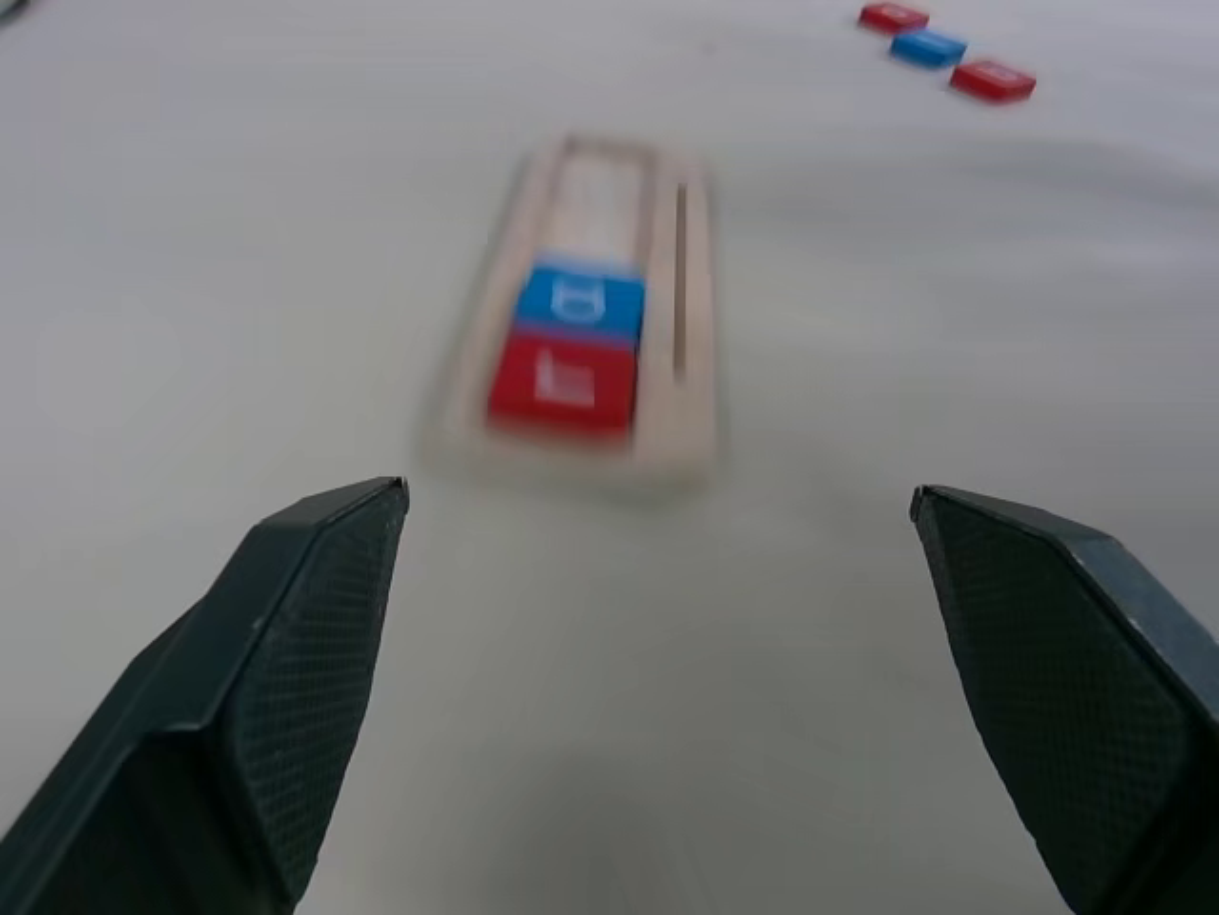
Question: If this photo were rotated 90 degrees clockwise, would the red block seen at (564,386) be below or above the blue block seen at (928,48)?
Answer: above

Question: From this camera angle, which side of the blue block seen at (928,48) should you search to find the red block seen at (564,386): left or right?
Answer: left

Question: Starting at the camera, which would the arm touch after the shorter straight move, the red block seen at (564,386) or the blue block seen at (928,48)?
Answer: the red block

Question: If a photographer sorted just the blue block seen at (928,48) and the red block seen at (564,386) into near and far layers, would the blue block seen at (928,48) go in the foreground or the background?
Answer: the background

